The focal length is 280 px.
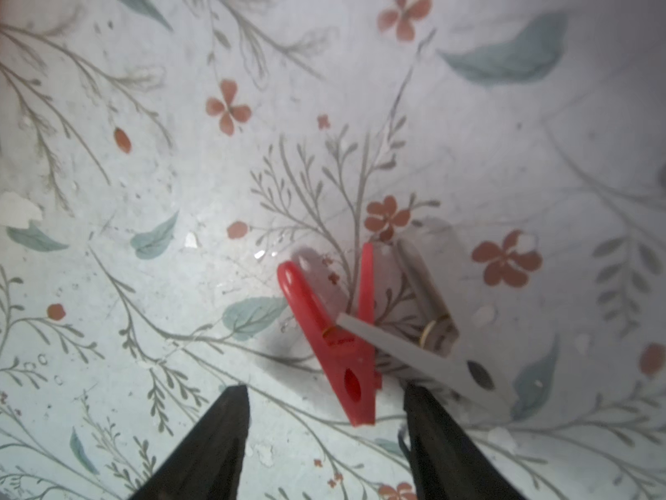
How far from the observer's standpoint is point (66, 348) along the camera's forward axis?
0.420 feet

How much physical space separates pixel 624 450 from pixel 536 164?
8.9 centimetres

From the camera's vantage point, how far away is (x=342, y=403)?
9.3 cm

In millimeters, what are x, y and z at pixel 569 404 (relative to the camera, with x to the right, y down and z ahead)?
(74, 45, 91)

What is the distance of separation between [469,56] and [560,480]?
12.9 cm

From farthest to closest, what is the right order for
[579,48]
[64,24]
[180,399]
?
[180,399] → [64,24] → [579,48]

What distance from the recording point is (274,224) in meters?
0.093

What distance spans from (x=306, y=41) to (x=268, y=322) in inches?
3.34

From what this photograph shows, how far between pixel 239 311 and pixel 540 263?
99 millimetres

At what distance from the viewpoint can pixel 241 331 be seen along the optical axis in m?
0.107

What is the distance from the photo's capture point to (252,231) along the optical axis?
95 millimetres

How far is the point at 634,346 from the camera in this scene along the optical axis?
8.3 centimetres

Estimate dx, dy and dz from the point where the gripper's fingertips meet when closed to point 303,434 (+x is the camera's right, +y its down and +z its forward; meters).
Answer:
(-0.010, 0.020, 0.018)

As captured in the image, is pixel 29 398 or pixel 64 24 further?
pixel 29 398

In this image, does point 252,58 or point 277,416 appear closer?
point 252,58

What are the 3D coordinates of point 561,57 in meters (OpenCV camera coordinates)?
(0.055, -0.043, 0.068)

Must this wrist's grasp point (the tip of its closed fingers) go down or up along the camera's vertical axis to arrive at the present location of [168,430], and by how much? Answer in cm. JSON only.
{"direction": "down", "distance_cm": 2.9}

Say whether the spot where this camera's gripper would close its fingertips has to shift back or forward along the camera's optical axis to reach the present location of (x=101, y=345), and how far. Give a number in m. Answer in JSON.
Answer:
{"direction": "forward", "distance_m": 0.027}

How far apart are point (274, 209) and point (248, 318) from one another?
4.1 centimetres

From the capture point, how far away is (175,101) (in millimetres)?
88

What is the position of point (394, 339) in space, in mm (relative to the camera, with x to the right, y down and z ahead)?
(16, 21, 72)

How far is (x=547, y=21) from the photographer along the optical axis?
0.220 ft

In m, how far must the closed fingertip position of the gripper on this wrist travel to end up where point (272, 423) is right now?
0.035

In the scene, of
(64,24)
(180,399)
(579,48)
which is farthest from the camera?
(180,399)

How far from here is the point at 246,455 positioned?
124 mm

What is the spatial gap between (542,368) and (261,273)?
3.72 inches
